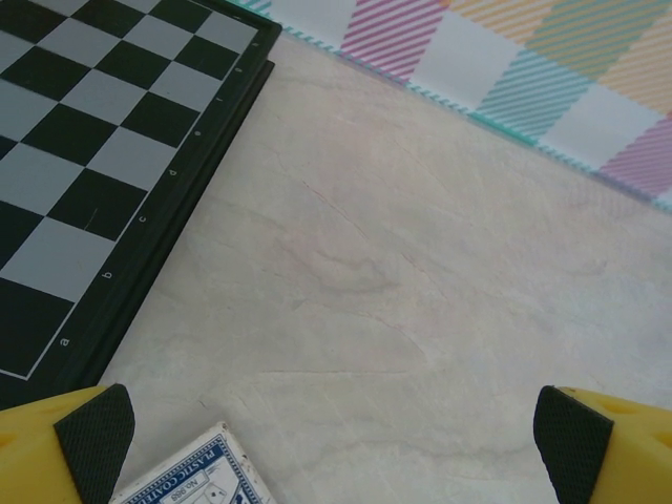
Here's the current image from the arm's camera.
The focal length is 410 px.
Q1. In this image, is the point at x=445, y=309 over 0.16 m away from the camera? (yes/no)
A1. yes

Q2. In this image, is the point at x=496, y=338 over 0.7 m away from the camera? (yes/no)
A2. no

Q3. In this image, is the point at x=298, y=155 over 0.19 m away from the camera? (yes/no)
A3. yes

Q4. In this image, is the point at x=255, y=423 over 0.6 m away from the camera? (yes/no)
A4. no

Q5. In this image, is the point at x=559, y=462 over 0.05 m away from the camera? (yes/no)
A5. yes

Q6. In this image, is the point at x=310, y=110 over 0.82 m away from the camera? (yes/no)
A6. no

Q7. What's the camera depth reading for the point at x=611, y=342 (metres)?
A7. 0.361 m

